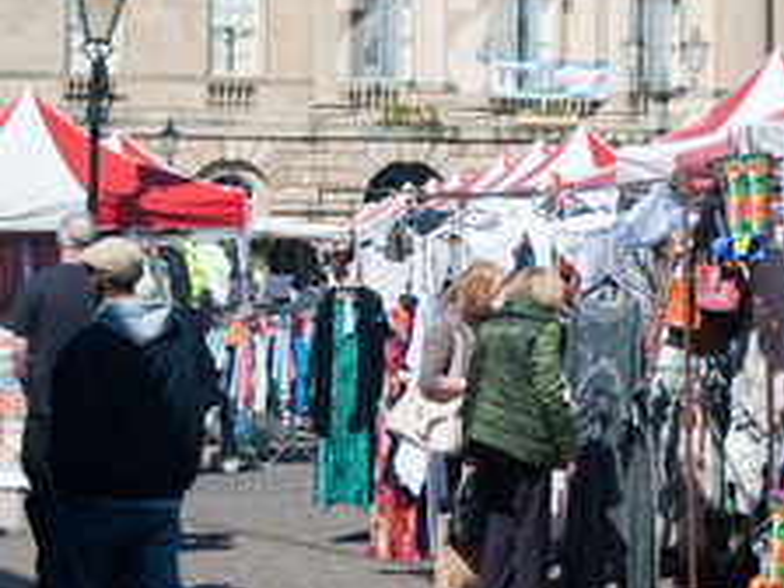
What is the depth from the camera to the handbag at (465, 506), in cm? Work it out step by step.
Edge pixels: (470, 466), (466, 545)
Physical span across the view ~ 42.5 cm
Span in pixels = sqrt((470 - 466)**2 + (545 - 466)**2) = 79 px
Focal length ~ 2480 px
Distance = focal length * physical span / span in pixels = 2480 * 42.5 / 79 = 1334.2 cm
